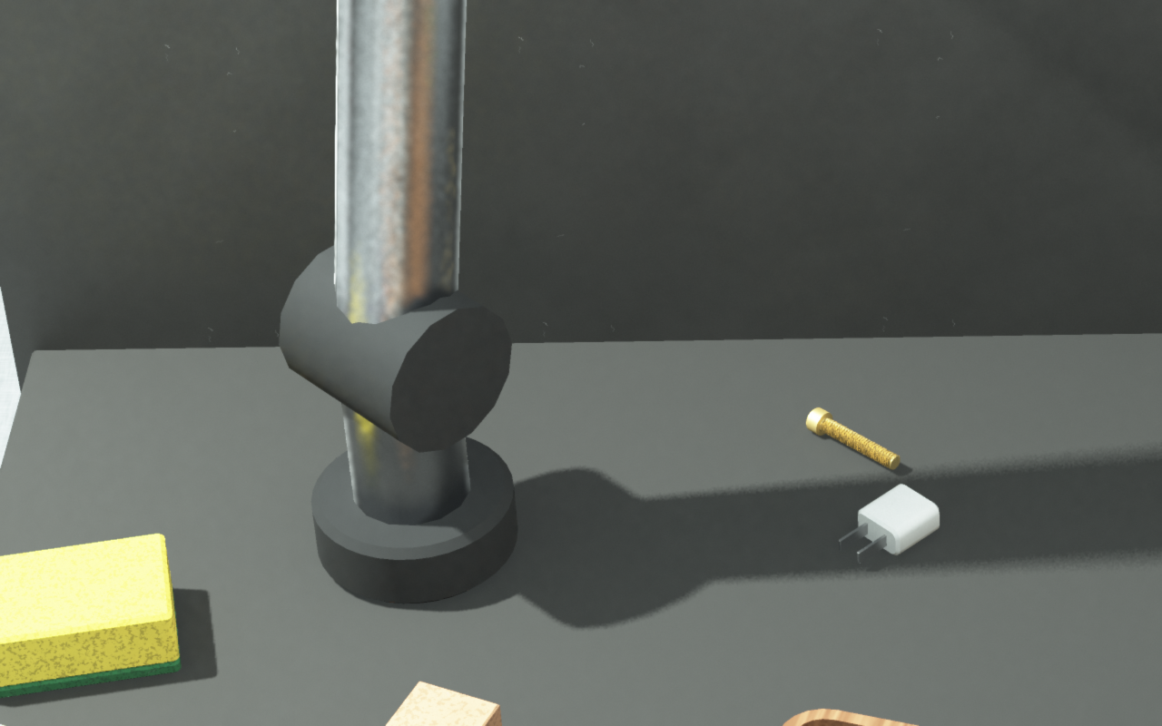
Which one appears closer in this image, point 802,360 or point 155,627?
point 155,627

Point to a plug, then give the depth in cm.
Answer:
(893, 523), 186.2 cm

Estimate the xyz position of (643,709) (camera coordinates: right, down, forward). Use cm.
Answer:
(2.9, 15.9, 179.4)

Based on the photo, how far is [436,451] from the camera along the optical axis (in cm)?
183.3

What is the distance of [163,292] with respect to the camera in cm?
201.4

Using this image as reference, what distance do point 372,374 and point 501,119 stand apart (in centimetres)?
20.7

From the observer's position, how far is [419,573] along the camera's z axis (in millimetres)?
1847

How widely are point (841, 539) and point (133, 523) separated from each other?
35.0 cm

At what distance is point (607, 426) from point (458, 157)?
0.243 metres

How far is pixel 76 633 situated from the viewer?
71.28 inches

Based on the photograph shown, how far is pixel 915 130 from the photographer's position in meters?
1.925

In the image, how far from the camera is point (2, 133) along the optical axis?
77.10 inches

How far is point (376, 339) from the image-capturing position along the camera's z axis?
178.3 cm

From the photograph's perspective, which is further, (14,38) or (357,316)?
(14,38)

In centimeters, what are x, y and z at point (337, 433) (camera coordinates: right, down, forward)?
(-12.3, 3.6, 197.1)

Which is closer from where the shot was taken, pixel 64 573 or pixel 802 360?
pixel 64 573

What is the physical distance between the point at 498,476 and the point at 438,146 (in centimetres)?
20.5

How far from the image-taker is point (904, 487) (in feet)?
6.176
